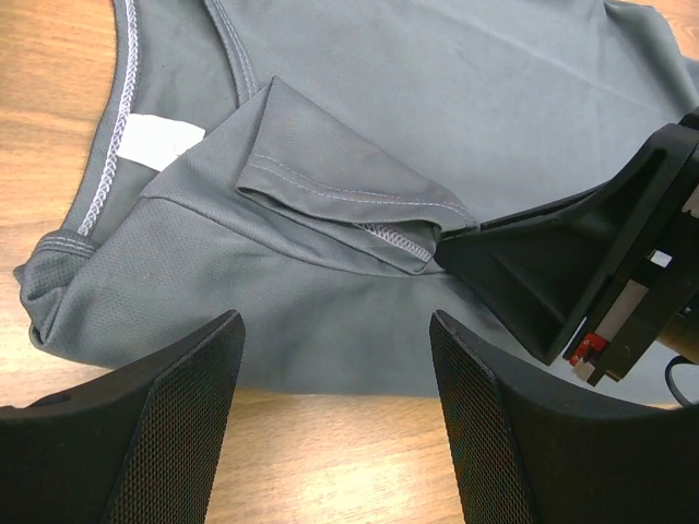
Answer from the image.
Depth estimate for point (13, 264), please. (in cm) about 16.0 cm
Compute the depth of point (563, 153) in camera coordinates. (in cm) about 30.6 cm
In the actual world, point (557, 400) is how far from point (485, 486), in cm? about 3.1 cm
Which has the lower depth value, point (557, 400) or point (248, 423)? point (557, 400)
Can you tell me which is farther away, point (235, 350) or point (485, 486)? point (235, 350)
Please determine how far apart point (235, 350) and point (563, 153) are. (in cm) about 27.6 cm
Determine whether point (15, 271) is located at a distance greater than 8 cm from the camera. yes
